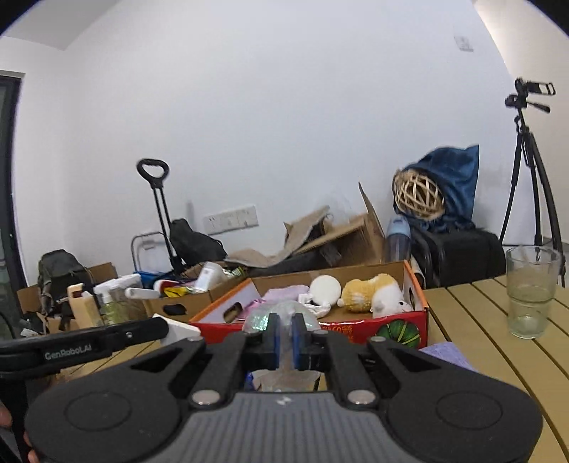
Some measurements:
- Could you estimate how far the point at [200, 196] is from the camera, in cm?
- Approximately 116.9 centimeters.
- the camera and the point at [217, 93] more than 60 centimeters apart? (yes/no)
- yes
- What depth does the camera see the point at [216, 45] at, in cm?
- Its depth is about 98.6 centimeters.
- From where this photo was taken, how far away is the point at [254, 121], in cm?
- Roughly 104.1 centimeters from the viewpoint.
